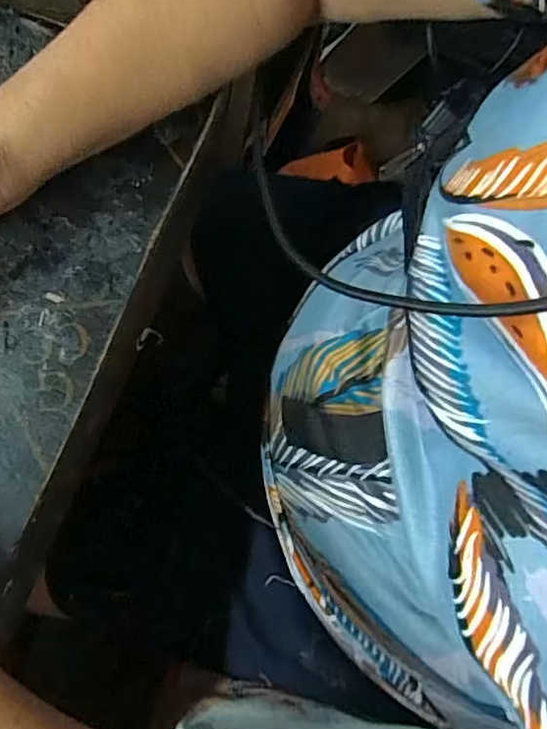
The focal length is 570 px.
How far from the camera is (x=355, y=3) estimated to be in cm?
28.4

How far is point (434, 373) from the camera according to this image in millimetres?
258

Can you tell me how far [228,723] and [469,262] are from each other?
1.027 feet

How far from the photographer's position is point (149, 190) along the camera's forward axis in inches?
11.44

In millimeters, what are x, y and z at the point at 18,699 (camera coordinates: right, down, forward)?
(-92, 116, 195)

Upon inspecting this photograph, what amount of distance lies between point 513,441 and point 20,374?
0.672 feet

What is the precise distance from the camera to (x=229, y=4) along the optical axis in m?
0.265

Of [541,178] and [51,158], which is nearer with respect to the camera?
[541,178]

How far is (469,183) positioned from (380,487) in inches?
6.50

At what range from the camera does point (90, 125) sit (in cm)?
25.2

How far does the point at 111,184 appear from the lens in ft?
0.943

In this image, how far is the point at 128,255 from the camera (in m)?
0.278

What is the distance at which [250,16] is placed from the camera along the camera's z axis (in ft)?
0.897

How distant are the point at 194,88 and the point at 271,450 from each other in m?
0.225

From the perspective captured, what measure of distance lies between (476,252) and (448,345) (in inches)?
1.65

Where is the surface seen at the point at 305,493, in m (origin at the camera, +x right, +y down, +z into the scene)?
(0.013, 0.075, 0.356)

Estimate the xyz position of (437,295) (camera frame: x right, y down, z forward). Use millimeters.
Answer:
(68, -33, 272)

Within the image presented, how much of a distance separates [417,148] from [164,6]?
0.169 m

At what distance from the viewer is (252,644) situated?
0.407 metres

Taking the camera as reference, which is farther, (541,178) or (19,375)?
(19,375)
